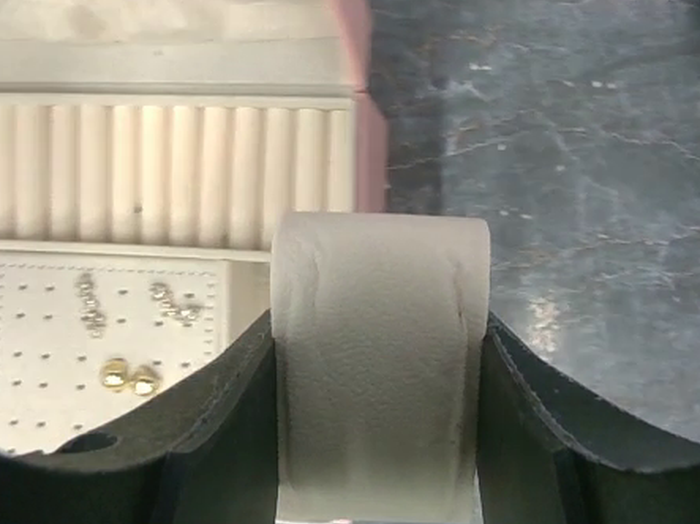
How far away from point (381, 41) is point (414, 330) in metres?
0.226

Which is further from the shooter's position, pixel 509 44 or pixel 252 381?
pixel 509 44

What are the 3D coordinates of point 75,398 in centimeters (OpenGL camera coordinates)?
(-11.4, -5.6, -26.5)

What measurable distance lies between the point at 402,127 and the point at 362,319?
0.206m

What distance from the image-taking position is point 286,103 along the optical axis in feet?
0.802

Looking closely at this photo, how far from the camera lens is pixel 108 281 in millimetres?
264

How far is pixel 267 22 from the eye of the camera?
0.733 feet

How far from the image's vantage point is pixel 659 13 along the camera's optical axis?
0.938 feet

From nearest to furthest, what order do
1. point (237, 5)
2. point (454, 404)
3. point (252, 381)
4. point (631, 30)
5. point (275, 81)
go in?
point (252, 381), point (454, 404), point (237, 5), point (275, 81), point (631, 30)

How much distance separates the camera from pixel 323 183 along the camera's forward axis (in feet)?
0.822

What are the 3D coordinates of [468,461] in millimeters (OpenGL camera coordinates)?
(25, -41, -128)

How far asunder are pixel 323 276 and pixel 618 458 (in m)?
0.071

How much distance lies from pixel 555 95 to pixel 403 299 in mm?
217

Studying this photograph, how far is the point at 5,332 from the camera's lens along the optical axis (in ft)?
0.885

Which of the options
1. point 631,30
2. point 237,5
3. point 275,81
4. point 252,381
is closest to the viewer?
point 252,381

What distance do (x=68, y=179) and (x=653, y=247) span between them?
0.893 feet

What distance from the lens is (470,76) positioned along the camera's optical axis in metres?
0.304

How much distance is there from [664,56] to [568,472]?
11.19 inches

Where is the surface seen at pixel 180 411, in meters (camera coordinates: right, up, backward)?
(-0.024, -0.021, -0.089)

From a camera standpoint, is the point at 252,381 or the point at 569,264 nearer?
the point at 252,381

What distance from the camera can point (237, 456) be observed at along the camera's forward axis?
0.094 metres

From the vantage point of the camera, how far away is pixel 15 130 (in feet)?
0.899

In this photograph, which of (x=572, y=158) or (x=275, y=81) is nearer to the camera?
(x=275, y=81)
